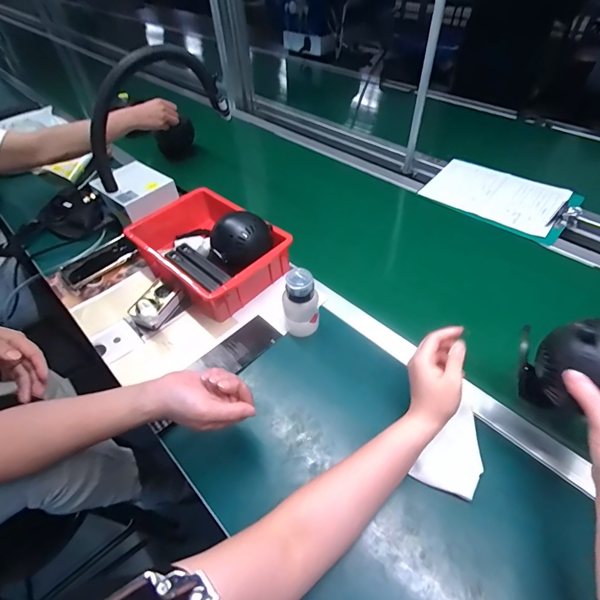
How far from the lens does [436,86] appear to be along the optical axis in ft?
4.489

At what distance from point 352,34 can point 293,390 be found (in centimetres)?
163.5

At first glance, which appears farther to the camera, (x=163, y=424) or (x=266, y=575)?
(x=163, y=424)

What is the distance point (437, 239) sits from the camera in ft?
4.187

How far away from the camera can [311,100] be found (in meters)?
1.593

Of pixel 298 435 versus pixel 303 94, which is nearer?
pixel 298 435

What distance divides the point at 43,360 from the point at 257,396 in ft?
0.987

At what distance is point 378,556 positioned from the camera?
0.403 meters

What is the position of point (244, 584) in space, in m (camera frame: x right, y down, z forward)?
(-0.048, 0.246, 0.305)

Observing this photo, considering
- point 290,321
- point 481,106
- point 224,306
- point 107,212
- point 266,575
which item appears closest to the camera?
point 266,575

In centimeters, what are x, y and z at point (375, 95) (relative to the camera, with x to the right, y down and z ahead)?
(34.8, -94.1, 161.8)

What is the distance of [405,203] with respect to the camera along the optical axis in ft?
4.311

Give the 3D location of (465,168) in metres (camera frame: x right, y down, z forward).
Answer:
(0.423, -0.335, 0.900)

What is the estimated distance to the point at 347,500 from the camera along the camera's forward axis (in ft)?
1.255

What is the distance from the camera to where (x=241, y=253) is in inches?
24.37

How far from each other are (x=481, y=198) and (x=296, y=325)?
22.42 inches

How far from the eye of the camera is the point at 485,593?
38.0 cm

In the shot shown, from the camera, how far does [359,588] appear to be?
15.19 inches

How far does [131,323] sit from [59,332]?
0.575 metres

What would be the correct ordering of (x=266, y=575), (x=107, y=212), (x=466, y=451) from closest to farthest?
(x=266, y=575) < (x=466, y=451) < (x=107, y=212)

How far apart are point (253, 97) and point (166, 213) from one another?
733mm

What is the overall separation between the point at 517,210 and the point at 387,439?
0.661 metres

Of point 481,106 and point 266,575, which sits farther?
point 481,106
